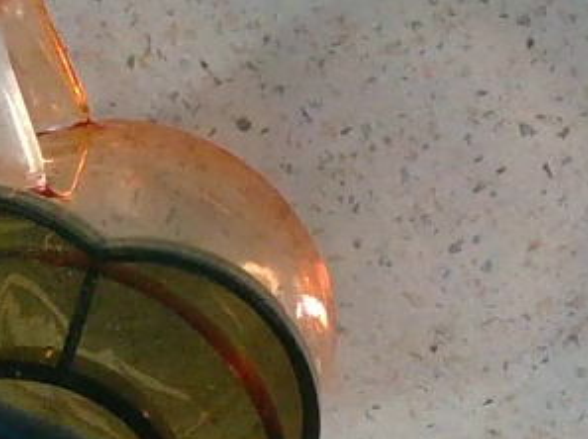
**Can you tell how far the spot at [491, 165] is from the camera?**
About 19.8 centimeters.

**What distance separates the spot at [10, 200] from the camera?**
About 10.0 centimeters.

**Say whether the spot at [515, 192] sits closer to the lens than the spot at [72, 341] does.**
No.

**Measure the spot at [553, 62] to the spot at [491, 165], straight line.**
About 2.9 centimeters.

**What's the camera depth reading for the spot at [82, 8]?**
About 18.5 centimeters.

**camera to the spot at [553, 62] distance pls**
About 19.5 centimeters.

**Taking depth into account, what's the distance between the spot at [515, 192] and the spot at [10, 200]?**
About 13.7 centimeters.

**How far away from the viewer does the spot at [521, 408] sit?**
About 21.0 centimeters.

